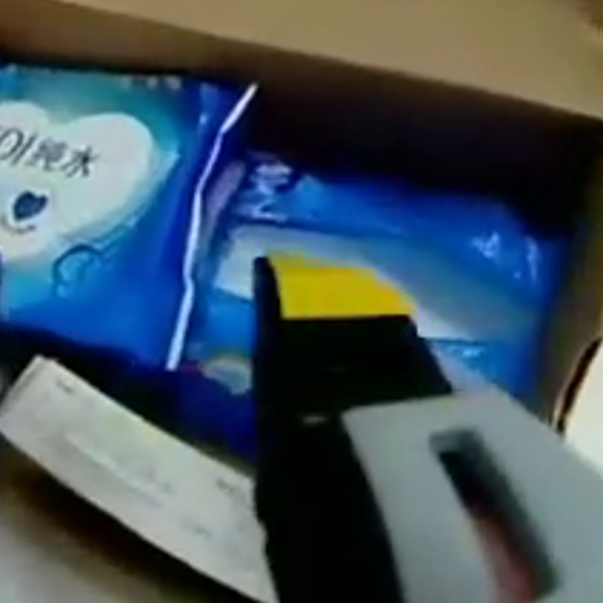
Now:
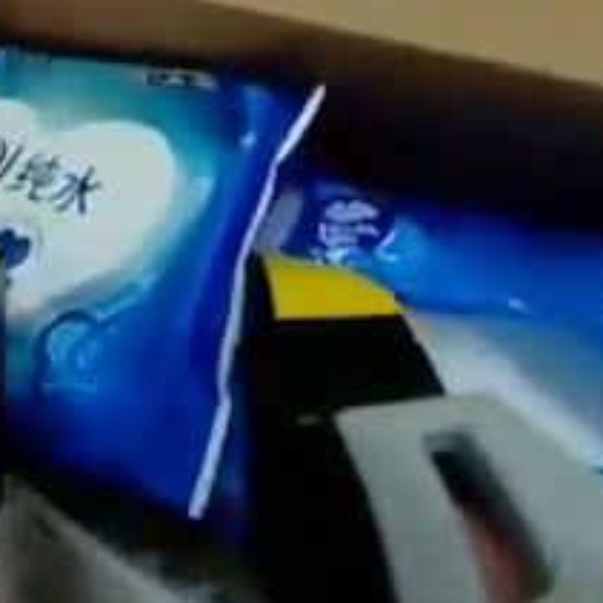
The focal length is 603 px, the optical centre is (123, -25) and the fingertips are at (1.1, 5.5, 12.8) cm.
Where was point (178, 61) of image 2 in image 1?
[153, 70]
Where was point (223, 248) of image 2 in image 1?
[184, 195]
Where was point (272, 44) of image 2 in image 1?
[225, 59]
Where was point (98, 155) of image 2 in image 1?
[95, 138]
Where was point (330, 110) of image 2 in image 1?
[260, 100]
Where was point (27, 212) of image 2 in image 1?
[42, 180]
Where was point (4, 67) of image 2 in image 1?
[15, 78]
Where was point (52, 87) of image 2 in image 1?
[55, 91]
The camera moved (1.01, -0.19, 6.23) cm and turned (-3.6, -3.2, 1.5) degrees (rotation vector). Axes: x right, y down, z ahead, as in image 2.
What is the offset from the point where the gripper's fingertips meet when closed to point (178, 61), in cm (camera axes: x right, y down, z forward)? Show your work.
Same point in image 1: (153, 70)
Lens distortion: small
With the camera's turn undone = (153, 70) rotated by (3.6, 3.2, -1.5) degrees = (189, 31)
Shift in y = 31 - 61 = -30 px
Pixels from centre = 31 - (-25) = 56 px
Depth = (focal length · move down - pixels from centre · move ahead) / shift = (603 · (-0.19) - 56 · 6.23) / (-30) = (-114.57 - 348.88) / (-30) = -463.45 / (-30) = 15.4 cm
Right of the camera = (x - centre x) · depth / focal length = (178 - 123) · 15.4 / 603 = 1.4 cm
Down from the camera = (y - centre y) · depth / focal length = (61 - (-25)) · 15.4 / 603 = 2.2 cm
From the fingertips = (right, down, depth) - fingertips = (1.4, 2.2, 15.4) - (1.1, 5.5, 12.8) = (0.3, -3.3, 2.6) cm
Between the fingers? no
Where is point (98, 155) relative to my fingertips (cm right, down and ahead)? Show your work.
Same point in image 1: (95, 138)
Lens distortion: small
With the camera's turn undone = (95, 138) rotated by (3.6, 3.2, -1.5) degrees = (133, 98)
Shift in y = 98 - 155 = -57 px
Pixels from centre = 98 - (-25) = 123 px
Depth = (focal length · move down - pixels from centre · move ahead) / shift = (603 · (-0.19) - 123 · 6.23) / (-57) = (-114.57 - 766.29) / (-57) = -880.86 / (-57) = 15.5 cm
Right of the camera ≈ -0.7 cm
Down from the camera ≈ 4.8 cm
From the fingertips = (right, down, depth) - fingertips = (-0.7, 4.8, 15.5) - (1.1, 5.5, 12.8) = (-1.8, -0.7, 2.7) cm
Between the fingers? no
